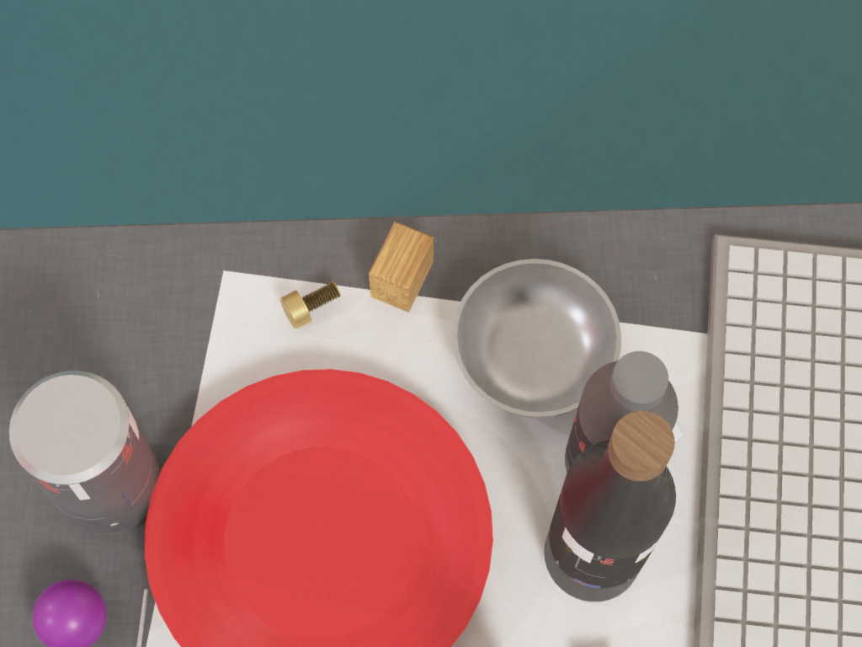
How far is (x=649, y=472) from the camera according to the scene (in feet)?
2.38

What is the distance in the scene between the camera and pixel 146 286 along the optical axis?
1009mm

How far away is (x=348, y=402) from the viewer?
963 mm

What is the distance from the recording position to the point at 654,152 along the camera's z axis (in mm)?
1860

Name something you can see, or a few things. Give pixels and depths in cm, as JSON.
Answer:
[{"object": "can", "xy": [85, 451], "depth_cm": 83.9}, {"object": "bolt", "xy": [307, 303], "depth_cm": 98.8}]

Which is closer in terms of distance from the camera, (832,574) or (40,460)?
(40,460)

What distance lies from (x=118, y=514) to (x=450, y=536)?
0.20m

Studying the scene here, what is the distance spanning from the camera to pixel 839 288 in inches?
39.07

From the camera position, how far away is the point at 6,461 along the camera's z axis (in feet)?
3.16

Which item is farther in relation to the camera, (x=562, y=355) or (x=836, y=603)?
(x=562, y=355)

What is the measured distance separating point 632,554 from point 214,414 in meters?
0.28

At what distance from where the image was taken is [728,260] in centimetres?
100.2

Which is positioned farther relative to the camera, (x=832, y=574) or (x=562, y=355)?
(x=562, y=355)

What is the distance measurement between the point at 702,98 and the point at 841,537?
1041mm

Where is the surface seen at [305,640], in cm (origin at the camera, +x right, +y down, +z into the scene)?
(-7.5, 19.0, 91.8)

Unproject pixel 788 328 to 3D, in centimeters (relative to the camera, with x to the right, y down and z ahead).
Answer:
(22.9, 0.4, 98.3)

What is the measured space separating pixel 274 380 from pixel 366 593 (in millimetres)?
144

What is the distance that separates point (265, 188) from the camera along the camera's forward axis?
6.035 ft
